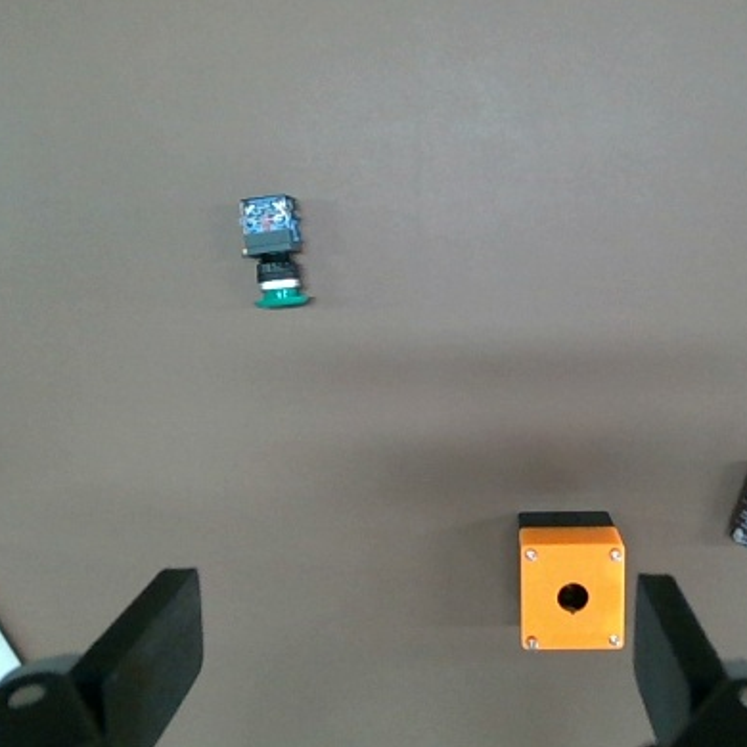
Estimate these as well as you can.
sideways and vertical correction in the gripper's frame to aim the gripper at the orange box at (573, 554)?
3.3 in to the right and 5.5 in down

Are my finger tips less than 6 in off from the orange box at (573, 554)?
nope

